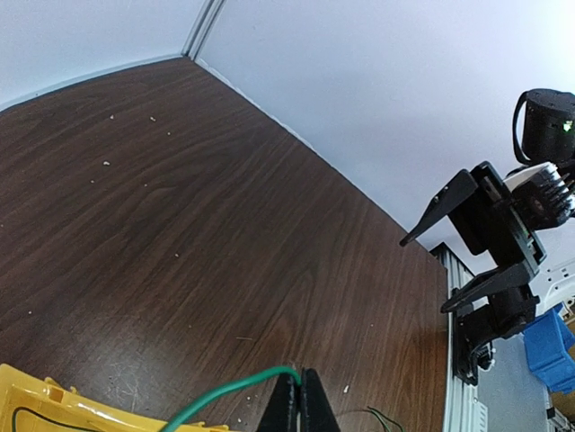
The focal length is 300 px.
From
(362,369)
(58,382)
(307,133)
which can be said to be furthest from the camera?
(307,133)

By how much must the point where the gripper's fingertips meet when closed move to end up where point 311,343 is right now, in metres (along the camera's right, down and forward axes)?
(0.016, 0.071, 0.209)

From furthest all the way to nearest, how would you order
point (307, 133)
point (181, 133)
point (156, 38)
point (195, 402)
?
1. point (307, 133)
2. point (156, 38)
3. point (181, 133)
4. point (195, 402)

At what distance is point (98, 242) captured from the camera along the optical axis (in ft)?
0.775

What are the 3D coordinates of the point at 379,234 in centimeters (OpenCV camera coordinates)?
(14.5, 1.5, 50.6)

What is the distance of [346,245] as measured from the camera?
0.436 metres

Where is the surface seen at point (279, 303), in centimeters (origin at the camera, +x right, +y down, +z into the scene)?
(-1.6, 8.2, 31.1)

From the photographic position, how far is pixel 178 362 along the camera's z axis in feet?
0.717

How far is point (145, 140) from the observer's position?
33.9cm

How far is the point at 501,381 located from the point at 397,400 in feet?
1.121

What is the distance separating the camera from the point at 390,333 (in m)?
0.375

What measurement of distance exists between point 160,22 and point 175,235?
1.364 ft

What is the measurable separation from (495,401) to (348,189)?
0.493 meters

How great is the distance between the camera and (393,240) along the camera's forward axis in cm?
52.2

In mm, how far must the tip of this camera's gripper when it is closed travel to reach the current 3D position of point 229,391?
169

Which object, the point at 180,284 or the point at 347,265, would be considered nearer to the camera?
the point at 180,284

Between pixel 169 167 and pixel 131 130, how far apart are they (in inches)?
3.12

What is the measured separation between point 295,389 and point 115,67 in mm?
535

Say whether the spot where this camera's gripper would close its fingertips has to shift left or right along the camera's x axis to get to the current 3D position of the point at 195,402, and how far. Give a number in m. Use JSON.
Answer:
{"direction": "left", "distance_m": 0.081}

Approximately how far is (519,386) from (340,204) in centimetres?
58.9

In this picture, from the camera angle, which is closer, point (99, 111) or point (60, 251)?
point (60, 251)

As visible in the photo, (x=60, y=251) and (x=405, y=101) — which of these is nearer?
(x=60, y=251)

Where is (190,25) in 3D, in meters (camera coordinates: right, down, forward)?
(-0.215, -0.408, 0.502)

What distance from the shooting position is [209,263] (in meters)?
0.294

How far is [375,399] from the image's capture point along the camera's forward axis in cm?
29.7

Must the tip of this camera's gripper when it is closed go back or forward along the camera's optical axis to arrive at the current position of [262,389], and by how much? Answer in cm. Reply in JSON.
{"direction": "forward", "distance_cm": 15.0}

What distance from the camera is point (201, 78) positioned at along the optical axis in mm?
499
